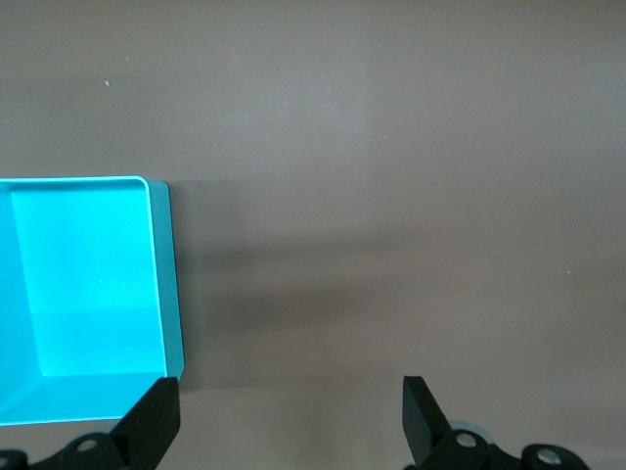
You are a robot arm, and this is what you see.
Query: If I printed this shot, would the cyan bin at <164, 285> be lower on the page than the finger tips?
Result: no
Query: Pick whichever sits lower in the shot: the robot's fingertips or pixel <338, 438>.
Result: pixel <338, 438>
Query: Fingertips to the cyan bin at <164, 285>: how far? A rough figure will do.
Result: 0.39 meters
